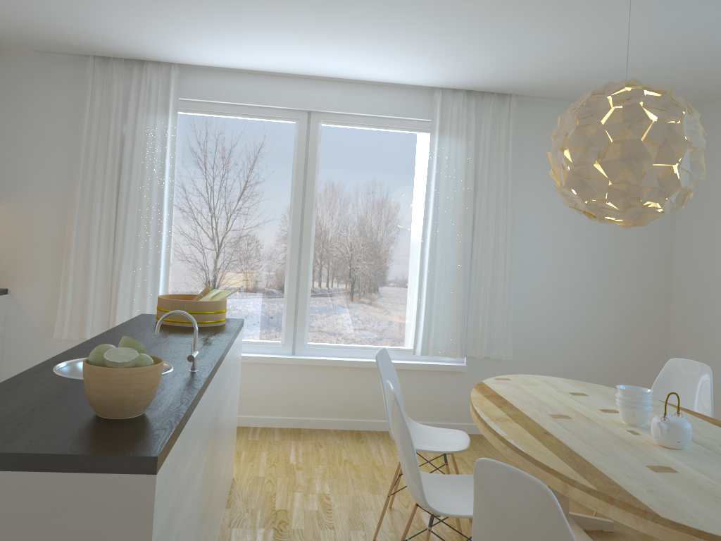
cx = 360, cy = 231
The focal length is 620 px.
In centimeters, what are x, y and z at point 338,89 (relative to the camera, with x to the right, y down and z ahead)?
(-17, -111, 487)

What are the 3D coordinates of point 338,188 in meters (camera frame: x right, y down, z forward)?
(-0.18, -0.34, 4.95)

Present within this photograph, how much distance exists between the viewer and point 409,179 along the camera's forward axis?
5.01 m

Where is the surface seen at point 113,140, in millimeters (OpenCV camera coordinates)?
(-1837, -672, 4626)

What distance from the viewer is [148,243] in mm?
4600

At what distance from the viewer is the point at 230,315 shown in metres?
4.85

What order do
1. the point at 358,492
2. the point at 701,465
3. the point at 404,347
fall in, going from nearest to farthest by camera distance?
the point at 701,465
the point at 358,492
the point at 404,347

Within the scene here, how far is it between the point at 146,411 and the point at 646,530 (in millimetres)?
1469

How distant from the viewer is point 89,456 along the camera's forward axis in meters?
1.36

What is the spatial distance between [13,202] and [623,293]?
4795 millimetres

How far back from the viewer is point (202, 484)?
87.5 inches

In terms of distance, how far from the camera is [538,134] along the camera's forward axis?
504 cm

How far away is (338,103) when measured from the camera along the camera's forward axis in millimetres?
4868

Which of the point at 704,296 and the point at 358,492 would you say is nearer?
the point at 358,492

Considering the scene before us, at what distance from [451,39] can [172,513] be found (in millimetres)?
3019

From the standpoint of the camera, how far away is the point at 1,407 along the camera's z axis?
166 cm

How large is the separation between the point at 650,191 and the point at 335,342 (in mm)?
3005

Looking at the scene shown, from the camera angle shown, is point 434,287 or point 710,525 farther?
point 434,287

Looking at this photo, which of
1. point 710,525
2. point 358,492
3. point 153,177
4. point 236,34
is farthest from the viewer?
point 153,177

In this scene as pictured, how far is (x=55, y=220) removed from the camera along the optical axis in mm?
4632

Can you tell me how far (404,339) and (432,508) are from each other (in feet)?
8.93

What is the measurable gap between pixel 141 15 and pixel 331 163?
5.96 ft
